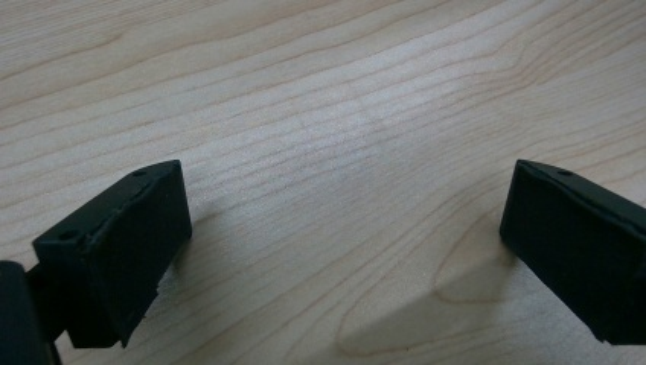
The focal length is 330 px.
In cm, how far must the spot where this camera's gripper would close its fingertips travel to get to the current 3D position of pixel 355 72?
4.7

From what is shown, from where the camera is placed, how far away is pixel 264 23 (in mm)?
127

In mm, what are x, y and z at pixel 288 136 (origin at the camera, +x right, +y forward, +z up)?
(-11, 108, 15)

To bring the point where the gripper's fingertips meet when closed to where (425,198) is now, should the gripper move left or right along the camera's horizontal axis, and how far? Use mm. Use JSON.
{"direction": "right", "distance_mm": 21}

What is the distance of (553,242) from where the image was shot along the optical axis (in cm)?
7.3

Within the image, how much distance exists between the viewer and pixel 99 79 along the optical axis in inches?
4.52

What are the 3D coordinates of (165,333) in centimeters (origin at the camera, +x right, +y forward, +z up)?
(-4.1, 8.5, -4.0)

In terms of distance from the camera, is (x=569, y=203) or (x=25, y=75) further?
(x=25, y=75)

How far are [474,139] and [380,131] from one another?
3.2 centimetres

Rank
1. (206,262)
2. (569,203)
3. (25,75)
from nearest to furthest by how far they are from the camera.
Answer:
(569,203) → (206,262) → (25,75)

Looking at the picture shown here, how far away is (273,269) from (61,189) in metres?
0.069

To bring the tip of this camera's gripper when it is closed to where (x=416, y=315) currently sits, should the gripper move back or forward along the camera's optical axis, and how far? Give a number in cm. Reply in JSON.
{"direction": "back", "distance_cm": 2.5}

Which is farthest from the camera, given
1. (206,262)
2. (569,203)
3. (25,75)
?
(25,75)

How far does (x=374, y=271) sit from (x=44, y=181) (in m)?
0.103

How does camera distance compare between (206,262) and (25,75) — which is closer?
(206,262)

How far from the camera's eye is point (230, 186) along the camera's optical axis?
3.99 inches

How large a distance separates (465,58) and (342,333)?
105 mm

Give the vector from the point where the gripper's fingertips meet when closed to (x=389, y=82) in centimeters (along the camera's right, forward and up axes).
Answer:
(1.3, 0.5, 4.2)

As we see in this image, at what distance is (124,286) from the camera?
0.198 feet

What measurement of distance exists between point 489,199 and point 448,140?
0.023 meters

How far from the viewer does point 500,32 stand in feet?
0.421

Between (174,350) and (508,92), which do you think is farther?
(508,92)

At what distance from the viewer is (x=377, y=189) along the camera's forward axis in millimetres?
102

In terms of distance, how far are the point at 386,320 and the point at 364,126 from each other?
6.0cm

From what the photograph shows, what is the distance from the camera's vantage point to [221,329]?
0.086 meters

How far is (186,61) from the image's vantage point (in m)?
0.119

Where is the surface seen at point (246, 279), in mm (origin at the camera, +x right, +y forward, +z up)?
(-21, 91, -27)
